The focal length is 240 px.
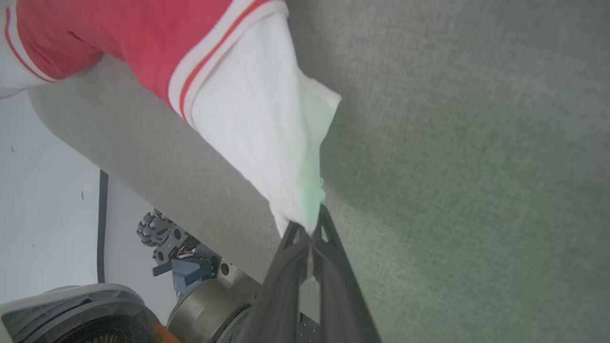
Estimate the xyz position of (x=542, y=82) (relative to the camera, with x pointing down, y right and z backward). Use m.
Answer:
(-0.034, 0.093, -0.087)

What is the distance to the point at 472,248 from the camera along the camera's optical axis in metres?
0.107

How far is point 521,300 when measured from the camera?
100 mm

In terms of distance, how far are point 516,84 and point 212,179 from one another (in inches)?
7.47

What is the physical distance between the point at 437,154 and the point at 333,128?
0.171 feet

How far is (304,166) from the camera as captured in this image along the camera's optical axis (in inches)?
3.56

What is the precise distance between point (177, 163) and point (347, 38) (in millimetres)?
171

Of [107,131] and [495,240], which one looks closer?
[495,240]

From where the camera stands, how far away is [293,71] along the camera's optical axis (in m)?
0.092

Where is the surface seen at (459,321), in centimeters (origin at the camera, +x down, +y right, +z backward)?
(7.7, 7.9, -11.5)

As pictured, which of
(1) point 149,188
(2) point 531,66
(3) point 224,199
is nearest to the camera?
(2) point 531,66

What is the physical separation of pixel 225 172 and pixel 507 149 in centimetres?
16.6

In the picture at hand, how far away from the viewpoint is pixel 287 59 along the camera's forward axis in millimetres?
92

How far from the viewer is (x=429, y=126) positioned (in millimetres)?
107

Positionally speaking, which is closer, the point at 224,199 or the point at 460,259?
the point at 460,259

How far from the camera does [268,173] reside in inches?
3.69

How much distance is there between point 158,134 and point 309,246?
0.199 m

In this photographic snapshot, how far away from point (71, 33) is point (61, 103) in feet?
0.810

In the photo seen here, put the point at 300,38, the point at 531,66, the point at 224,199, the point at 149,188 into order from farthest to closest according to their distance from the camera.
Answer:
the point at 149,188 → the point at 224,199 → the point at 300,38 → the point at 531,66

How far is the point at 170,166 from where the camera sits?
8.41 inches

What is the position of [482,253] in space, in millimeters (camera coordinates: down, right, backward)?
(39, 82, -105)

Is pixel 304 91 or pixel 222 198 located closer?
pixel 304 91

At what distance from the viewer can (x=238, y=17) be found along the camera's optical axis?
91 millimetres
